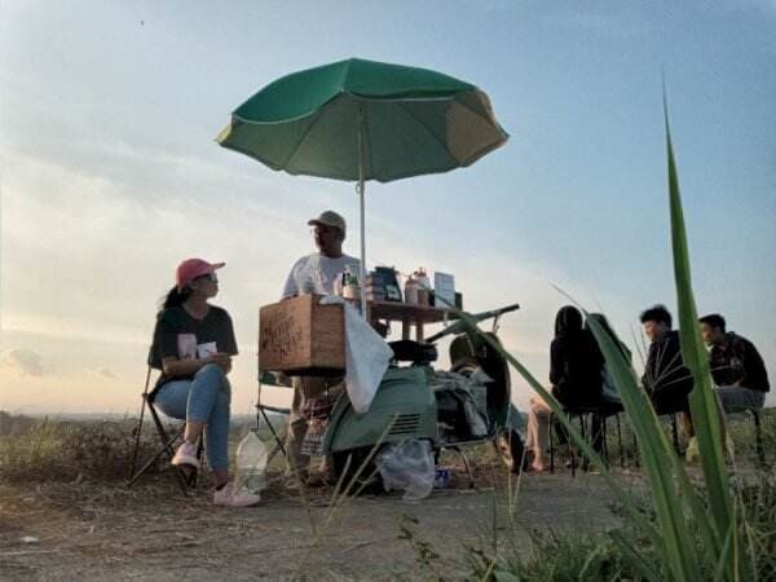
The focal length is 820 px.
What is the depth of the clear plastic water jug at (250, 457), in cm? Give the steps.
Edge pixels: (255, 431), (249, 489)
Actual size ≈ 32.4 cm
Size in the image = √((255 − 249)² + (489 − 431)²) = 58 px
Depth = focal length × actual size ÷ size in the image = 820 × 32.4 ÷ 58 = 458.1 cm
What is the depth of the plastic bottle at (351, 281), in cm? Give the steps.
Edge pixels: (350, 267), (350, 299)
Actual size ≈ 20.5 cm
Size in the image = 299 − 267 = 32 px
Depth = focal length × actual size ÷ size in the image = 820 × 20.5 ÷ 32 = 525.3 cm
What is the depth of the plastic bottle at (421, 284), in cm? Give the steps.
Edge pixels: (419, 267), (426, 306)
Actual size ≈ 29.6 cm
Size in the image = √((426 − 419)² + (306 − 267)²) = 40 px
Depth = focal length × actual size ÷ size in the image = 820 × 29.6 ÷ 40 = 606.8 cm
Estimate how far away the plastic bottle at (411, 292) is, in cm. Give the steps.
Edge pixels: (411, 275), (410, 305)
Actual size ≈ 21.0 cm
Size in the image = √((411 − 410)² + (305 − 275)²) = 30 px
Depth = focal length × actual size ÷ size in the image = 820 × 21.0 ÷ 30 = 574.0 cm
